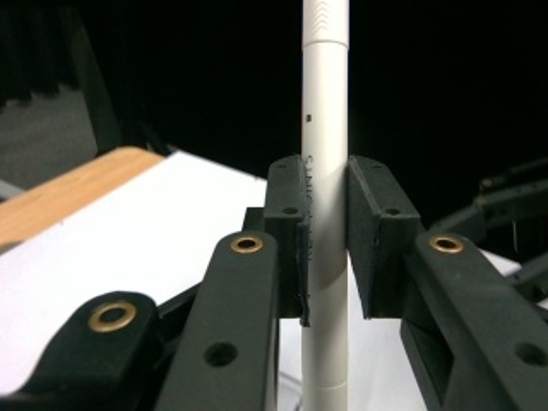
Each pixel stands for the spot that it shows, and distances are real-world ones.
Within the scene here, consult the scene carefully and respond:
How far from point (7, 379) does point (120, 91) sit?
46.74 inches

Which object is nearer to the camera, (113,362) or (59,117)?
(113,362)

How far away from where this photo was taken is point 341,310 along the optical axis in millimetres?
95

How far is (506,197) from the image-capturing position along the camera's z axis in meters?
0.226

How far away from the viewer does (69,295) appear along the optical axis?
1.061 ft

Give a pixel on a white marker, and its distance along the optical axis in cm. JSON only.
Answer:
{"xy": [324, 154], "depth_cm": 8.9}

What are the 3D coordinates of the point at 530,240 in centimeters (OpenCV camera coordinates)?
(17.5, 2.4, 24.1)

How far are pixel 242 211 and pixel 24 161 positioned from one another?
5.375 feet

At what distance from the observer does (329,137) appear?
0.089 metres

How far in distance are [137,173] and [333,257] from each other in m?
0.471

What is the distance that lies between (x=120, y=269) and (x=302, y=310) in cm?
31.2

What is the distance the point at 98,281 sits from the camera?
1.112 ft

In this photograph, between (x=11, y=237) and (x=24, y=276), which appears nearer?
(x=24, y=276)

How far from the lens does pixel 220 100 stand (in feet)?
3.564

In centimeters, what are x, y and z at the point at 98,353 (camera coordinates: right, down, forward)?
(-2.3, 1.9, 4.9)

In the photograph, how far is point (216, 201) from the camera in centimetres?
45.8

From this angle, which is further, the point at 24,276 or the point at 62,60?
the point at 62,60

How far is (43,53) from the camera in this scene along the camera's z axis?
2191 mm
